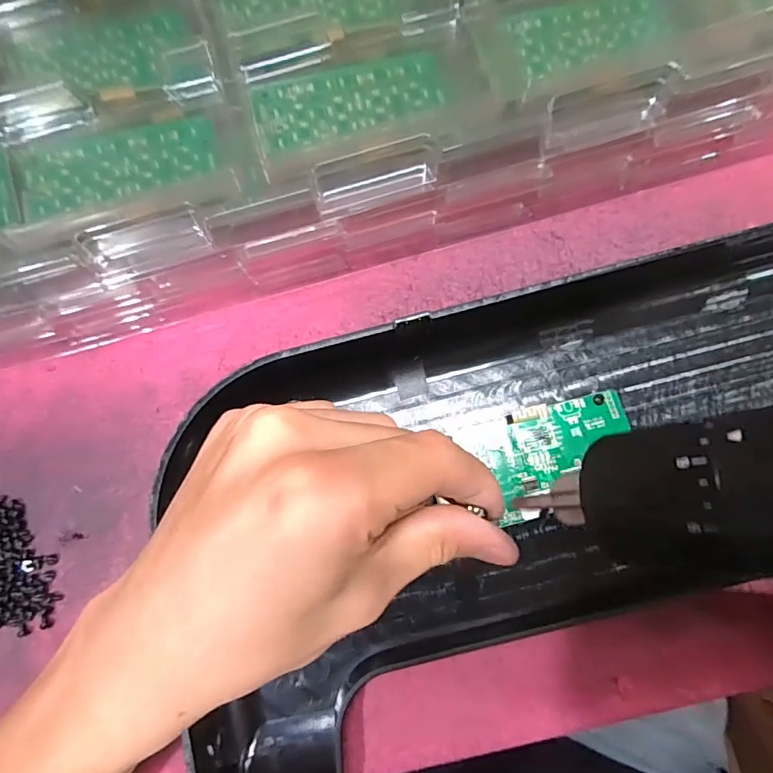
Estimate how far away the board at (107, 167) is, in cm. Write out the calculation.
Opposite edges: (21, 189), (216, 143)
Actual size ~ 9.7 cm
Size in pixels = sqrt((216 - 21)**2 + (189 - 143)**2) = 200 px
Focal length ~ 500 px
Distance from the camera = focal length * actual size / size in pixels = 500 * 9.7 / 200 = 24.2 cm
